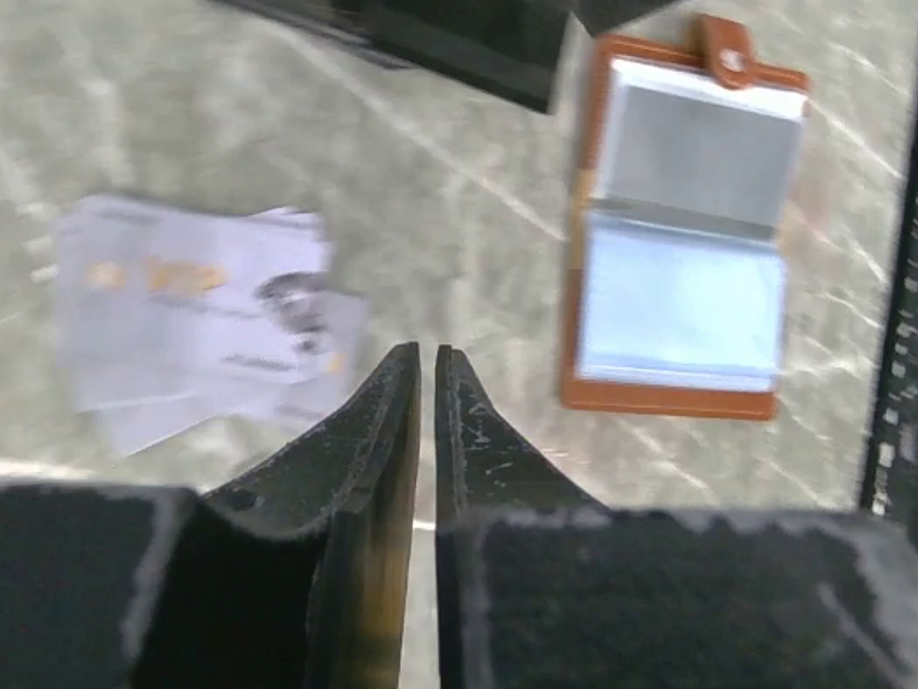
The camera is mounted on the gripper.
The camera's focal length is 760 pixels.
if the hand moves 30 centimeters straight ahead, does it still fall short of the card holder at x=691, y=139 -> No.
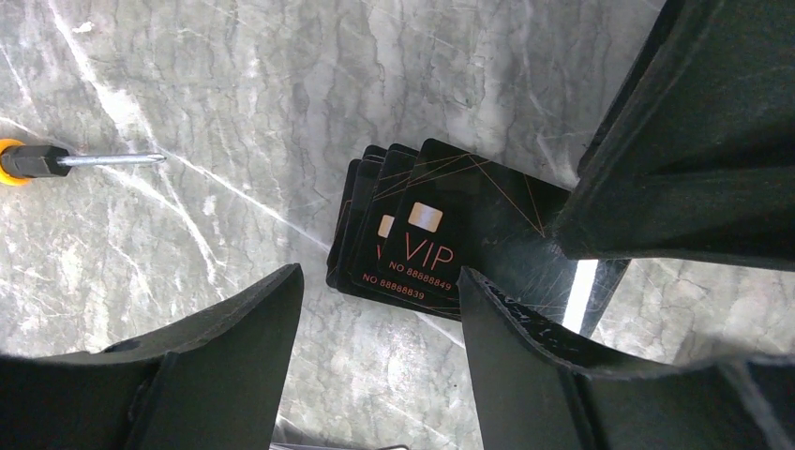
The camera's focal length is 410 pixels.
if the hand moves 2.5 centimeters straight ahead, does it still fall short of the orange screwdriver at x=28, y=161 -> Yes.
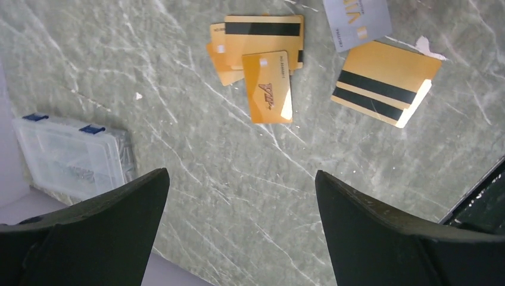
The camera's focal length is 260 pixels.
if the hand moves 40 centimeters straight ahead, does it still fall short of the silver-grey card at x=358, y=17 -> No.
